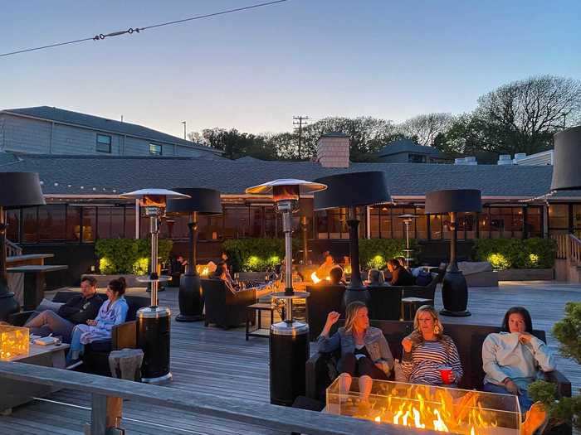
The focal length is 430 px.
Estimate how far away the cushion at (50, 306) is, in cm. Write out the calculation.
Edge pixels: (38, 305), (63, 304)
Physical size: about 33.8 cm
Size in pixels = sqrt((63 - 38)^2 + (305 - 304)^2) = 25 px
Depth = focal length * physical size / size in pixels = 430 * 33.8 / 25 = 581.4 cm
